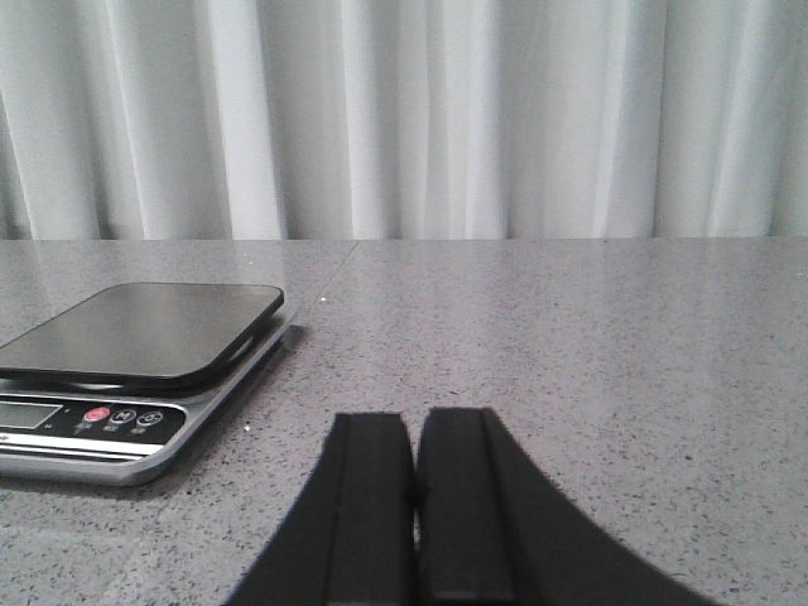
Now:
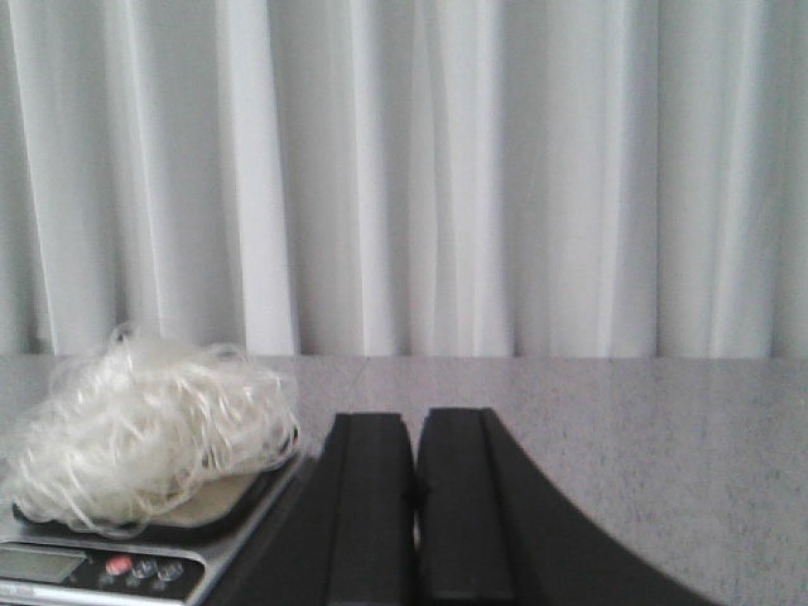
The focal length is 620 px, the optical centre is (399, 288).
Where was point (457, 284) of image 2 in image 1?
[449, 164]
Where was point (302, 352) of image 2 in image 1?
[289, 235]
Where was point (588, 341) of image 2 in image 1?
[584, 223]
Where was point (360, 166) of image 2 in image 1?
[346, 32]
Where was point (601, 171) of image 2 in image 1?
[605, 35]
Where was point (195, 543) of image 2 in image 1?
[175, 394]
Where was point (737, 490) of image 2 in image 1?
[731, 349]
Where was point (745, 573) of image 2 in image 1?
[736, 420]
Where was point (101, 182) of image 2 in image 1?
[68, 54]
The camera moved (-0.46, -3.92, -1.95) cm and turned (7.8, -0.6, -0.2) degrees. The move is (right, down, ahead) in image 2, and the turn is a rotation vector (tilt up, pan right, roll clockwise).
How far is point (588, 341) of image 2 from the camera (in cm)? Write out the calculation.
In image 1: (584, 223)
Lens distortion: small
With the camera's turn undone = (584, 223) rotated by (-7.8, 0.6, 0.2) degrees = (590, 308)
Parallax in y = 308 - 341 = -33 px
Pixels from centre = 308 - 288 = 20 px
Depth = (focal length * move down - pixels from centre * move ahead) / parallax = (620 * (-3.92) - 20 * (-1.95)) / (-33) = (-2430.4 - (-39)) / (-33) = -2391.4 / (-33) = 72.5 cm
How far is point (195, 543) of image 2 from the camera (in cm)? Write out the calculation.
In image 1: (175, 394)
Lens distortion: small
With the camera's turn undone = (175, 394) rotated by (-7.8, 0.6, 0.2) degrees = (174, 482)
Parallax in y = 482 - 543 = -61 px
Pixels from centre = 482 - 288 = 194 px
Depth = (focal length * move down - pixels from centre * move ahead) / parallax = (620 * (-3.92) - 194 * (-1.95)) / (-61) = (-2430.4 - (-378.3)) / (-61) = -2052.1 / (-61) = 33.6 cm
